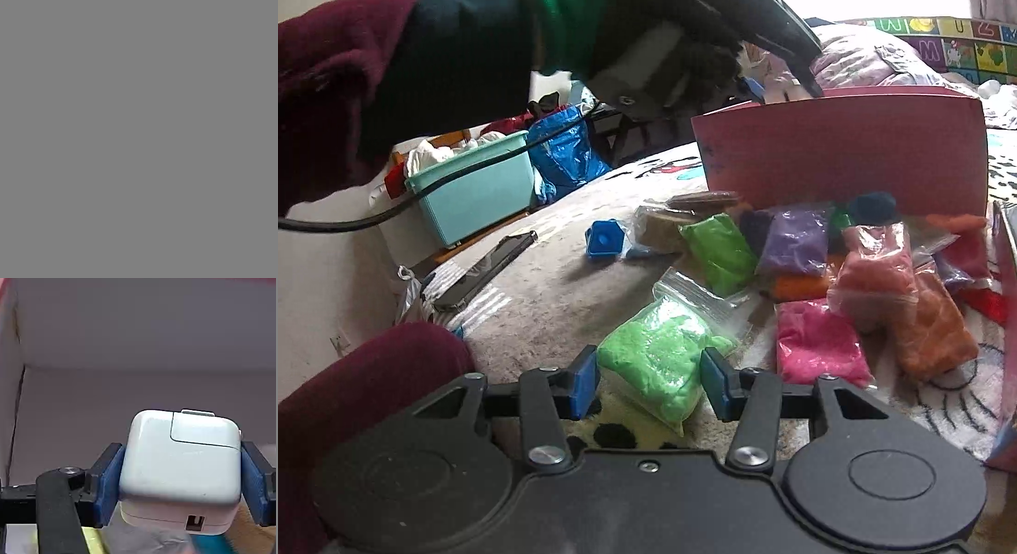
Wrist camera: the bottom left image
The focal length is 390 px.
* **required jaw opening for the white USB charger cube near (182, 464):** 3.9 centimetres
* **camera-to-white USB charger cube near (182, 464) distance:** 12.4 centimetres
